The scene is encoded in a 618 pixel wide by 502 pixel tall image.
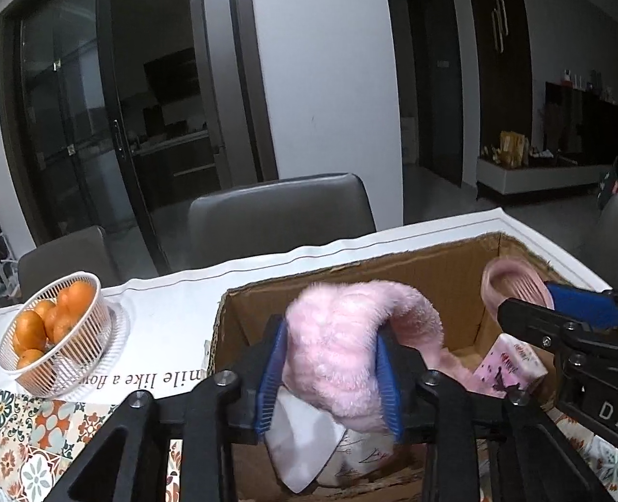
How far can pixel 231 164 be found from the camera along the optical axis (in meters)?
1.41

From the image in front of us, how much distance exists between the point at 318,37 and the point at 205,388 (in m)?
1.31

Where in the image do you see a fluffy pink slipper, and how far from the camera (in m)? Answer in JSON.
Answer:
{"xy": [356, 344], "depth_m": 0.092}

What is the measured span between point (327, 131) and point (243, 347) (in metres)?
1.17

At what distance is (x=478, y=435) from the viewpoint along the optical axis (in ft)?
0.19

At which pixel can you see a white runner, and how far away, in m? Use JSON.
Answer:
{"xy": [164, 319], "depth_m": 0.416}

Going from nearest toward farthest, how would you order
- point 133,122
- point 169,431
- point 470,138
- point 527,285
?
1. point 169,431
2. point 527,285
3. point 470,138
4. point 133,122

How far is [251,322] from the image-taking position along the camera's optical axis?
214 mm

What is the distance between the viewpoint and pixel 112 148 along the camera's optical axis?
1.20 meters

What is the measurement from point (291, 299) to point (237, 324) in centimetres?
4.4

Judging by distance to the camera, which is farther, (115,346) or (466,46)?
(466,46)

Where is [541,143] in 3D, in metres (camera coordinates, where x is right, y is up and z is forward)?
(2.140, 1.000, 1.985)

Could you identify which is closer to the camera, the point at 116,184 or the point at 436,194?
the point at 116,184

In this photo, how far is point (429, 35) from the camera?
7.440 feet

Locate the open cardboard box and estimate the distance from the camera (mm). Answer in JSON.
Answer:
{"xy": [380, 272], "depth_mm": 209}

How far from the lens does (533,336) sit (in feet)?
0.34

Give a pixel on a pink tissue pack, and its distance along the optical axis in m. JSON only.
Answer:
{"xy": [510, 363], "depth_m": 0.175}

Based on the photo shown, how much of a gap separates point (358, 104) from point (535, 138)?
2.12 m

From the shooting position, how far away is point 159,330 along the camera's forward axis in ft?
1.29

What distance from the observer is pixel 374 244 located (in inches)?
20.38

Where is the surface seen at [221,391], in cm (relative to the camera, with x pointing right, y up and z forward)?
(-2.4, -3.8, 7.1)
